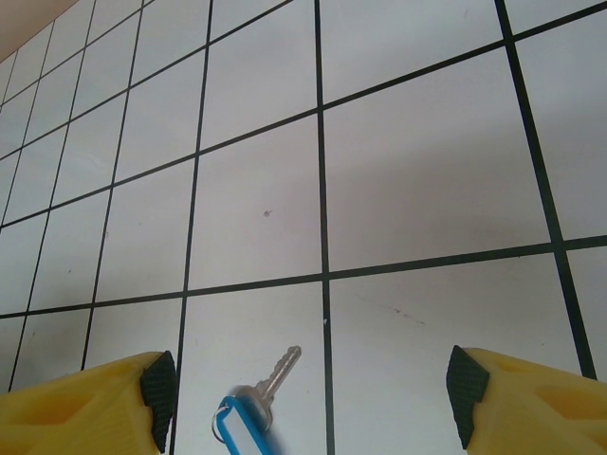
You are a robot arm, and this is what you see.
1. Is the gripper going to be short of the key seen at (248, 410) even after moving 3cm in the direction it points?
Yes.
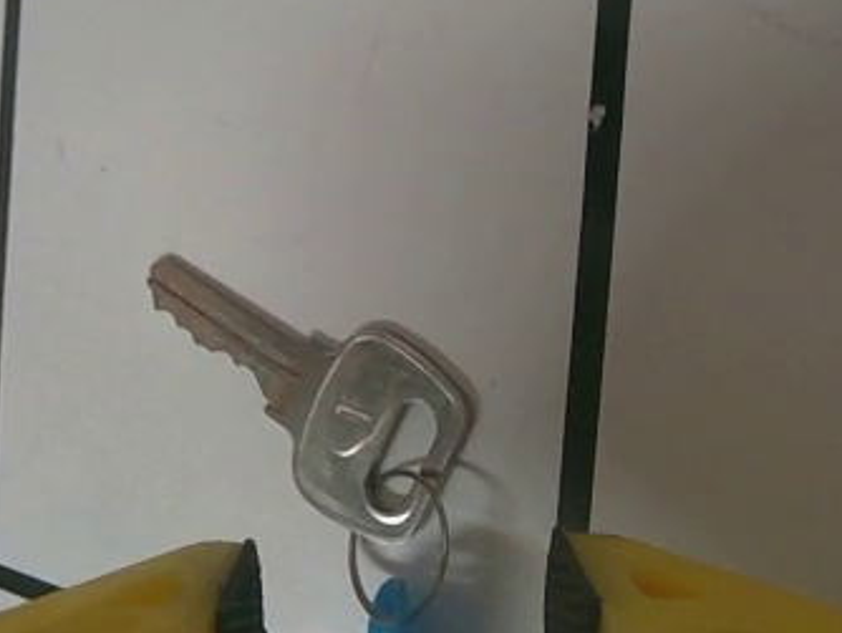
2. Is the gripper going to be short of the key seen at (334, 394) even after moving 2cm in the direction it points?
Yes.
